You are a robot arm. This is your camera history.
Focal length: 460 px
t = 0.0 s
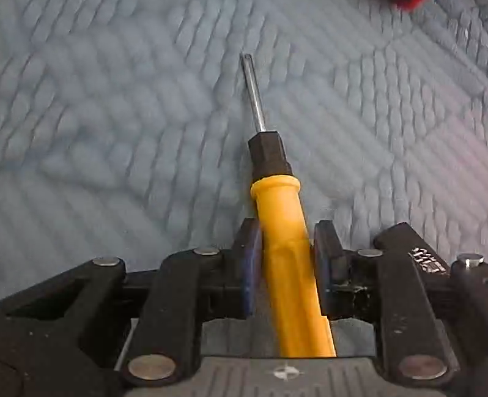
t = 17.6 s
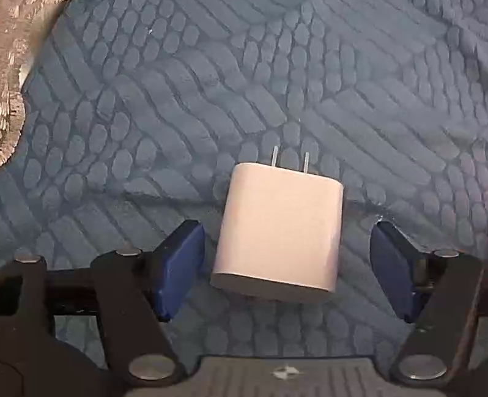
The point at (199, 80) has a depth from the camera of 215 mm.
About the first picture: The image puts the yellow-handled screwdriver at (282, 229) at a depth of 152 mm.
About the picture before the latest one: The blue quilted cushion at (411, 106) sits 257 mm from the camera.
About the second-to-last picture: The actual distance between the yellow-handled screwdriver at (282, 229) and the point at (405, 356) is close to 89 mm.
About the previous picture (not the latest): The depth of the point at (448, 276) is 91 mm.
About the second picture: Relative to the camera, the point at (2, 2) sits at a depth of 163 mm.
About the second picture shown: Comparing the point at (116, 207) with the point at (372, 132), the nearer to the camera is the point at (116, 207).
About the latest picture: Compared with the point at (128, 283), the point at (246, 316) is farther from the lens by 88 mm.
